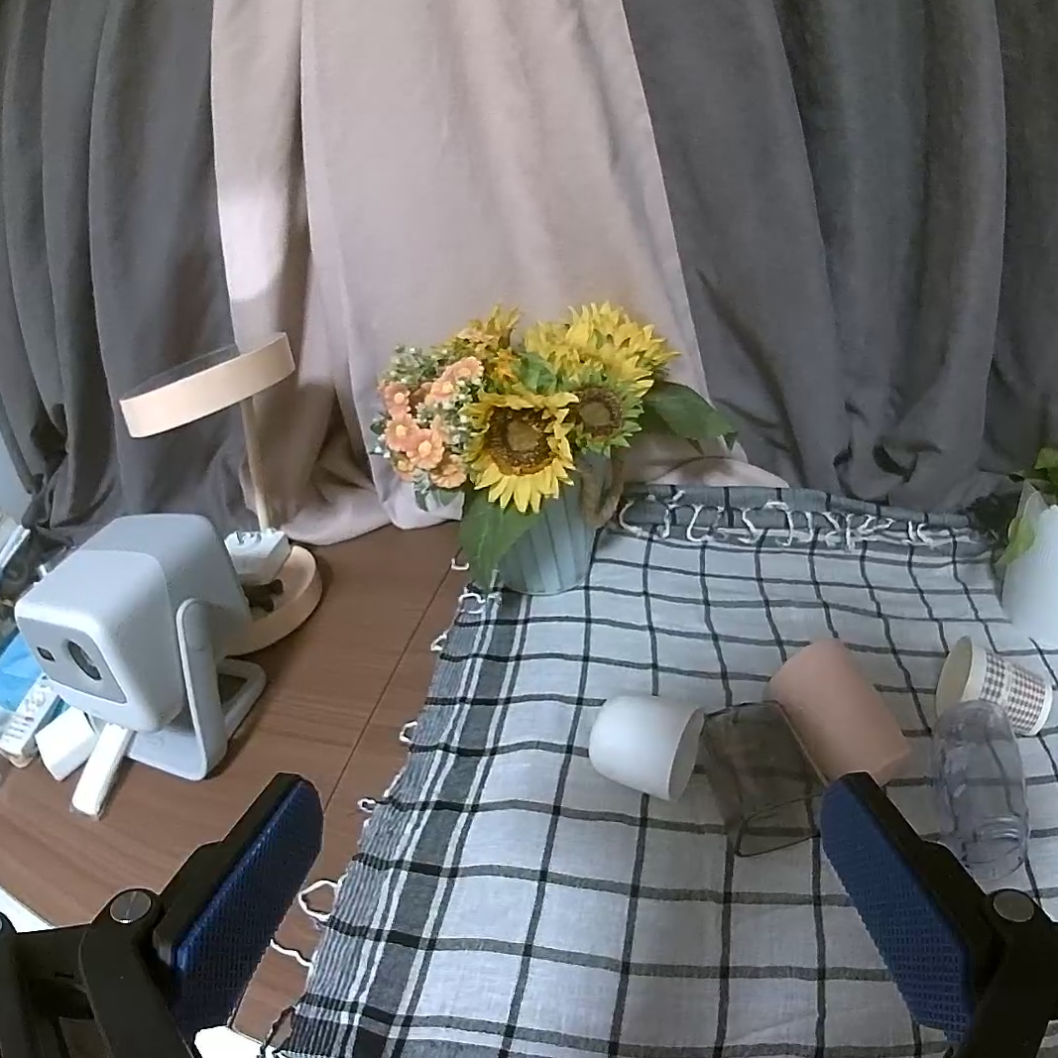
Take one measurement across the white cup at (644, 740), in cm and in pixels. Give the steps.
Physical size ≈ 6.4 cm
Edges: (632, 789), (655, 696)
Size in pixels = √((655 − 632)² + (789 − 696)²) = 96 px
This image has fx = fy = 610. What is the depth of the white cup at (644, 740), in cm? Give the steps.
Depth = focal length × physical size ÷ size in pixels = 610 × 6.4 ÷ 96 = 40.7 cm
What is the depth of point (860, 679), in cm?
40.7
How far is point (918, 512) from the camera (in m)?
0.65
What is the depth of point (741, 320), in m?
0.59
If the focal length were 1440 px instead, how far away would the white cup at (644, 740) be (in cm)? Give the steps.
Depth = focal length × physical size ÷ size in pixels = 1440 × 6.4 ÷ 96 = 96.0 cm
